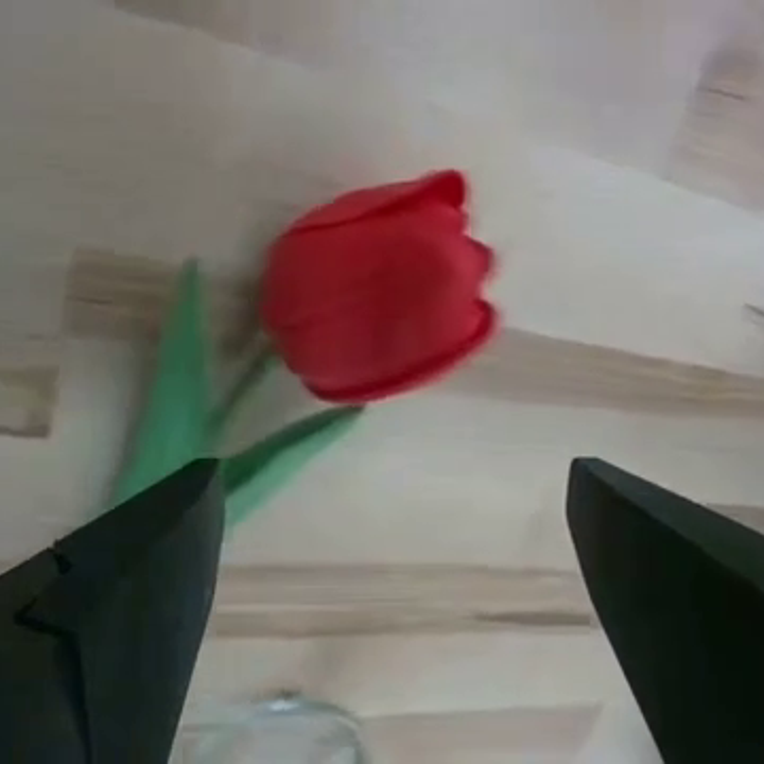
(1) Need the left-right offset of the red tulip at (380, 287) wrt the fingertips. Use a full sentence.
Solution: The lateral shift required before the jaws line up with the red tulip at (380, 287) is 5 millimeters to the left.
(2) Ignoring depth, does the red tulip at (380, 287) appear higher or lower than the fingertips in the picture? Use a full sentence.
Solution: The red tulip at (380, 287) is higher in the picture.
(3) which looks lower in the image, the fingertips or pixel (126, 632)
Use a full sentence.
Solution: Pixel (126, 632) is lower in the image.
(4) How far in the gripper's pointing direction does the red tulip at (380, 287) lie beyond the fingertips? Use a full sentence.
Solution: Measured along the approach axis, the fingertips are short of the red tulip at (380, 287) by 29 millimeters.
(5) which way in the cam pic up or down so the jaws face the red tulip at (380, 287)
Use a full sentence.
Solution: Going by the hand-eye camera, the hand must shift toward the red tulip at (380, 287) up.
